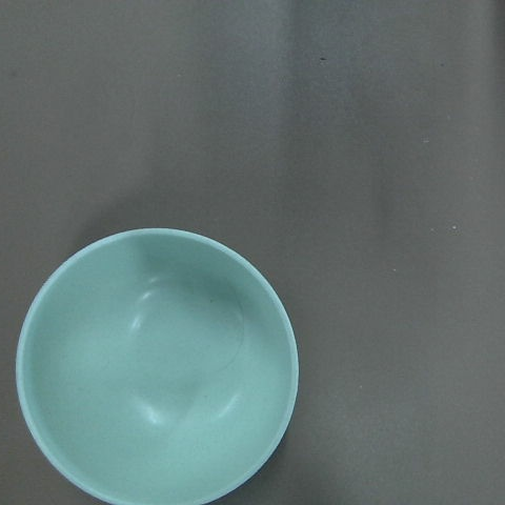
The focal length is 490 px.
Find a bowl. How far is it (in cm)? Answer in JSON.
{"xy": [158, 370], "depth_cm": 28.2}
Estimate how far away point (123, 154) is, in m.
0.288
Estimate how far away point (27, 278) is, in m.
0.288
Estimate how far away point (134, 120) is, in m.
0.288
